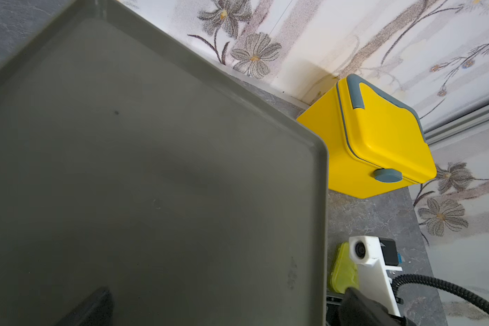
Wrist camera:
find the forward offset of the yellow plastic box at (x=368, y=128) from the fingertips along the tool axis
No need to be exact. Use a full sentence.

Along where the gripper points, the separation between its tips and the yellow plastic box at (x=368, y=128) is 30 cm.

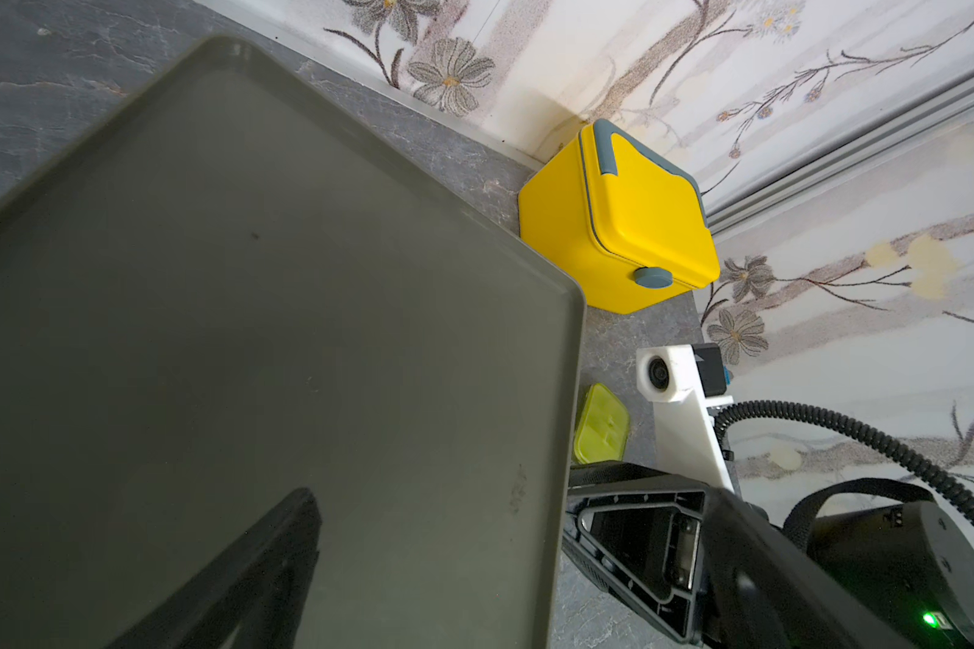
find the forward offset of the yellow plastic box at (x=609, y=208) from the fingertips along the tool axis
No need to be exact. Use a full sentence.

Along where the gripper points, the separation between its tips and the yellow plastic box at (x=609, y=208) is 34 cm.

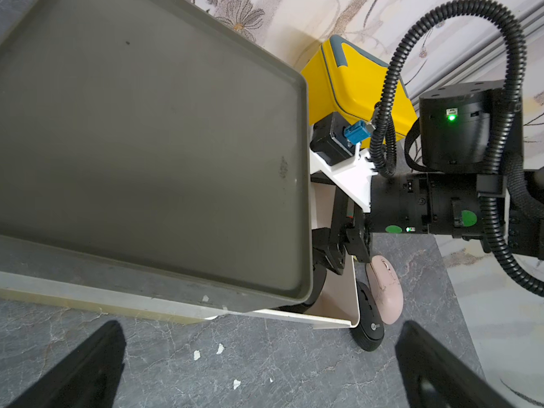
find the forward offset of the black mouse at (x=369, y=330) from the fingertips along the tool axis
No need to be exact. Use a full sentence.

Along where the gripper points, the separation between its tips and the black mouse at (x=369, y=330) is 23 cm.

